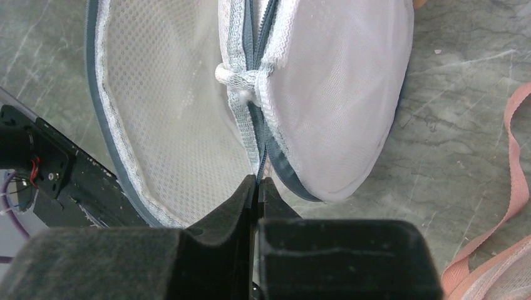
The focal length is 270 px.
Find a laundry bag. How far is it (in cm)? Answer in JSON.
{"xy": [242, 85], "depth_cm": 11.2}
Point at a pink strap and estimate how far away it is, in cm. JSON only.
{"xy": [456, 272], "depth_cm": 19.1}
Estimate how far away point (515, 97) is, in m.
0.178
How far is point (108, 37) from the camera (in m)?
0.164
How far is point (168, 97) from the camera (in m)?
0.204
